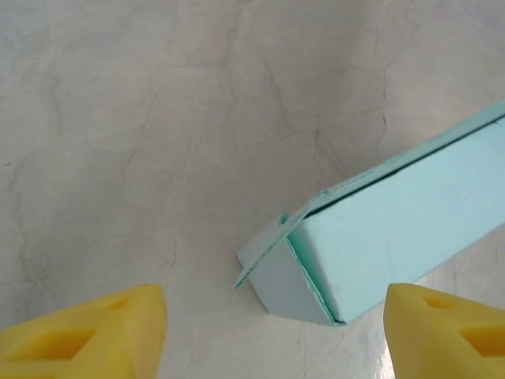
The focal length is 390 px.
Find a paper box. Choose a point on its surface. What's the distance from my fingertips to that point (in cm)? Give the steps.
Where the fingertips would meet: at (275, 305), depth ≈ 9.3 cm
Paper box: at (322, 265), depth ≈ 13.2 cm
Ahead = object depth − fingertip depth = 13.2 − 9.3 = 3.9 cm
Right of the fingertips ≈ 1.6 cm
Down from the fingertips ≈ 0.1 cm
Total distance = √(ahead² + right² + down²) = √(3.9² + 1.6² + 0.1²) = 4.2 cm
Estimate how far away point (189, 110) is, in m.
0.257
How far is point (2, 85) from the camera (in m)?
0.236
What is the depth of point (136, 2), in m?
0.277
